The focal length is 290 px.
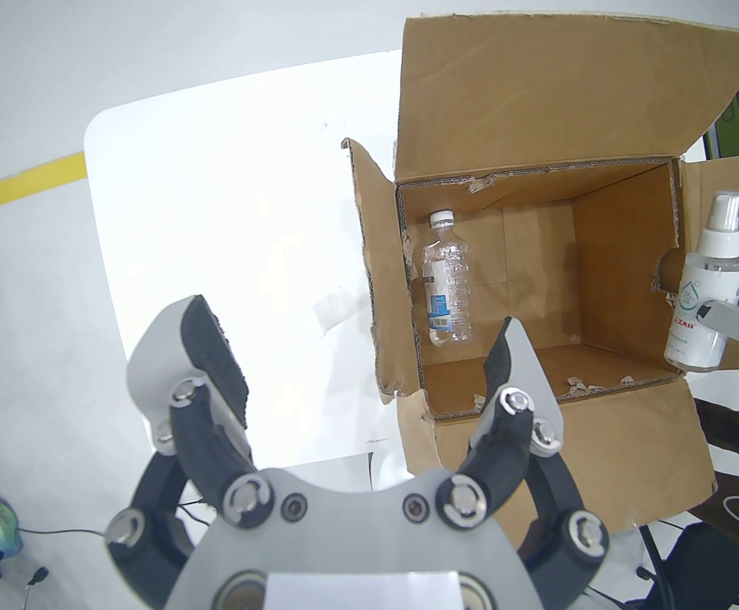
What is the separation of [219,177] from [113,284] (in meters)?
0.231

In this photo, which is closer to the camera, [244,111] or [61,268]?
[244,111]

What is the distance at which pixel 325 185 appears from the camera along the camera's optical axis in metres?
0.416

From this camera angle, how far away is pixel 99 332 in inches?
38.91

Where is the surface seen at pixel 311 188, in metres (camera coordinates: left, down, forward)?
(0.085, -0.171, 0.415)

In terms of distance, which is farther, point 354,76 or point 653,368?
point 354,76

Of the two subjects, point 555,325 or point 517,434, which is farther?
point 555,325

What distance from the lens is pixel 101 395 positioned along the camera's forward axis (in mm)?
1000

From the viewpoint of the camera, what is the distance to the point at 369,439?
45.0 centimetres

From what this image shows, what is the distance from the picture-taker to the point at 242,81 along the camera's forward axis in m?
0.397

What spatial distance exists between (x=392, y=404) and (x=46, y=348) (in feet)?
4.525

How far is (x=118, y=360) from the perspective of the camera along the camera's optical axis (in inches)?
39.41

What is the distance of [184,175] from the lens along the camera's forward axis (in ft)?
1.318

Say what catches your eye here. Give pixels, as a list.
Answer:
- white spray bottle (706,298)
- clear water bottle (446,280)

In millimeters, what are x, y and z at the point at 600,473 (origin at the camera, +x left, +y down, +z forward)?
(-220, 160, 263)

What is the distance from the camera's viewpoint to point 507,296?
44.4cm

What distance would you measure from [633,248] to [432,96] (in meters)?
0.323

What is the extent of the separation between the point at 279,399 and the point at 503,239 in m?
0.420
